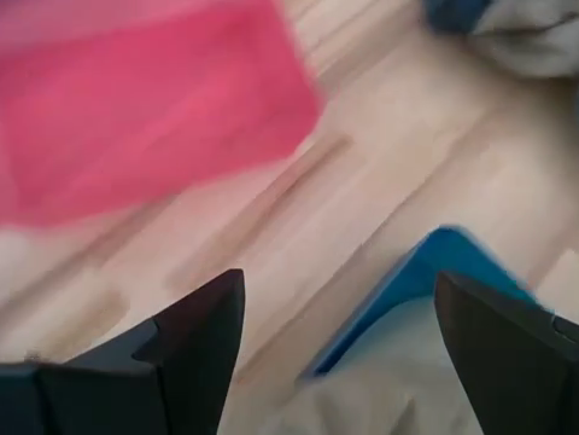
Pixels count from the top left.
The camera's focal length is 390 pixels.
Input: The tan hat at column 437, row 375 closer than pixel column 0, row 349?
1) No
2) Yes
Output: 2
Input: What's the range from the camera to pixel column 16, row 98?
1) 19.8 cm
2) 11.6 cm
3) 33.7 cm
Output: 3
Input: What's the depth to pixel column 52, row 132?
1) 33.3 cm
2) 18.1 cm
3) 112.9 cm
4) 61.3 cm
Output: 1
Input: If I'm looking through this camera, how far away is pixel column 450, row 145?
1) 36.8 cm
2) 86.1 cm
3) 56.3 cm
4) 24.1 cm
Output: 1
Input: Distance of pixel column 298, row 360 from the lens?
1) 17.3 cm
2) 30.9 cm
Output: 2
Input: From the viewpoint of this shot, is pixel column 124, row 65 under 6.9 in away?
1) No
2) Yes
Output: 1
